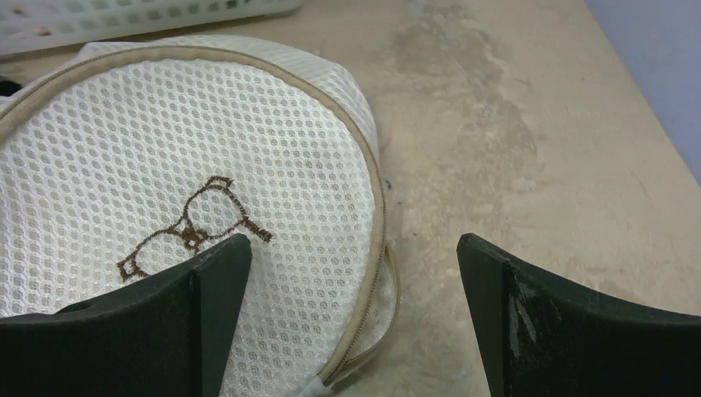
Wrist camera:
- gripper advance needed to reach the white basket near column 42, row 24: 9.3 centimeters
- lateral correction for the white basket: left
